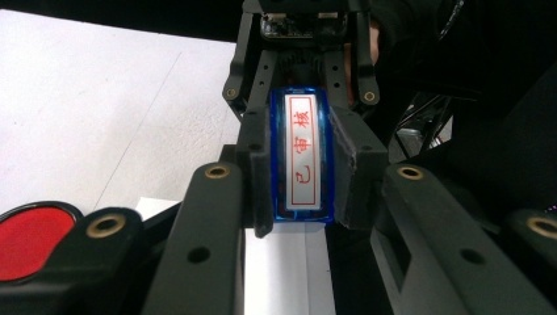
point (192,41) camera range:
485 mm
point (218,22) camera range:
567 mm
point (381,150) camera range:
86 mm
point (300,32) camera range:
171 mm
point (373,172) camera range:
87 mm
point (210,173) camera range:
80 mm
